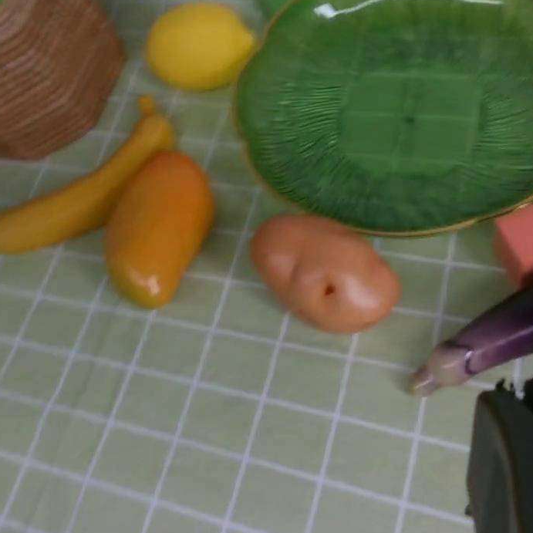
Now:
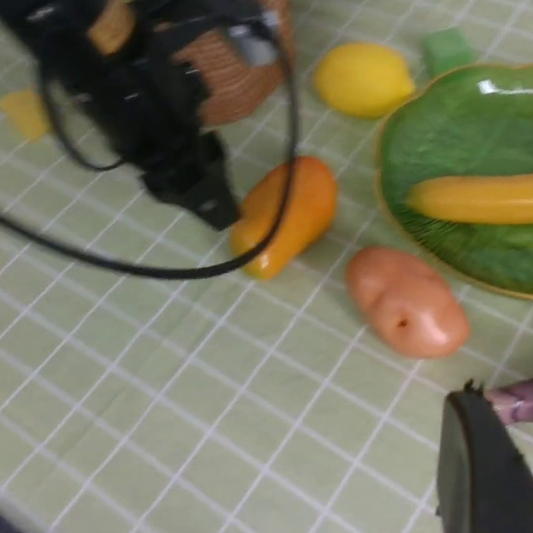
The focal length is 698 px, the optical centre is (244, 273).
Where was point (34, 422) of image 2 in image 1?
out of view
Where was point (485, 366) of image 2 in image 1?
[424, 320]
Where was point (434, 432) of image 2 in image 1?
[396, 416]
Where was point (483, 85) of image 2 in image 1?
[323, 10]
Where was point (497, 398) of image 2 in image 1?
[447, 355]
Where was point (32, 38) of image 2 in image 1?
moved
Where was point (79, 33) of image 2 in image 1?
moved
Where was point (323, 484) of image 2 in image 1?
[292, 517]
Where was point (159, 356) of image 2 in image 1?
[75, 431]
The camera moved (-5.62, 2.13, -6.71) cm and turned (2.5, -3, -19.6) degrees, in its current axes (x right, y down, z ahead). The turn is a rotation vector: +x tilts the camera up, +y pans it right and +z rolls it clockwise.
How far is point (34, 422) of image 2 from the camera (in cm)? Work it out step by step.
In image 1: out of view, so can't triangulate
Depth ≈ 52.2 cm
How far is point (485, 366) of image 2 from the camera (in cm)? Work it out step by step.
In image 1: (424, 320)
Lens distortion: small
With the camera's turn undone = (424, 320) rotated by (-2.5, 3, 19.6) degrees = (432, 416)
Shift in x = 432 - 485 = -53 px
Pixels from centre = 432 - 244 = 188 px
Depth = (focal length · move right - pixels from centre · move ahead) / shift = (698 · (-5.62) - 188 · (-6.71)) / (-53) = (-3922.76 - (-1261.48)) / (-53) = -2661.28 / (-53) = 50.2 cm
